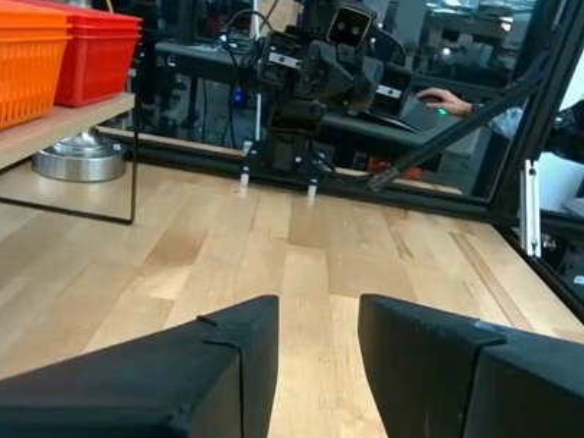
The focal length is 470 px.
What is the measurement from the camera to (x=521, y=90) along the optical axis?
2.548 ft

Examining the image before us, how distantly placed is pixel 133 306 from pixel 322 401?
0.621ft

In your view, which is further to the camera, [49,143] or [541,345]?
[49,143]

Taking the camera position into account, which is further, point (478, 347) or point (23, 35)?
point (23, 35)

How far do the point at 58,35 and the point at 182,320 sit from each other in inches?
9.60

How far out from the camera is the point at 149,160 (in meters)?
0.854

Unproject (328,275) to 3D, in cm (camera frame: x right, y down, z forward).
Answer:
(4.1, 6.7, 54.7)

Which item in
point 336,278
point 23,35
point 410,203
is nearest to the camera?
point 23,35

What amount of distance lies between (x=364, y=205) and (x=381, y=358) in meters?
0.771

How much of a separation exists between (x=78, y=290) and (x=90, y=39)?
0.220 meters

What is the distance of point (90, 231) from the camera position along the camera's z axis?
1.791 ft

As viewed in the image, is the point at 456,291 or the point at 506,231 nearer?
the point at 456,291

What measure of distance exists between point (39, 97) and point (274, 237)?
0.355m

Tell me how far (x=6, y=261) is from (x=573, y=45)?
0.834 m

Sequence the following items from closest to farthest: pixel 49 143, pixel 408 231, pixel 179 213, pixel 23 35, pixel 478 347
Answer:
pixel 478 347
pixel 23 35
pixel 49 143
pixel 179 213
pixel 408 231

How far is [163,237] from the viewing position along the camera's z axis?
1.865ft

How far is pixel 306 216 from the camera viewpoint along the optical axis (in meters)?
0.735

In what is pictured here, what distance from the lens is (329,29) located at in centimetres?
56.6

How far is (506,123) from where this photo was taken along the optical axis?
2.800 ft

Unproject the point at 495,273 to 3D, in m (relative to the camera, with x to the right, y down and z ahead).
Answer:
(0.279, 0.075, 0.647)

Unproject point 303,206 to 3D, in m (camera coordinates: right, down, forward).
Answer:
(0.018, -0.019, 0.780)

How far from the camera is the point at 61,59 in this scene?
348mm

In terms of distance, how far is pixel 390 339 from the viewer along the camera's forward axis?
8.8 cm
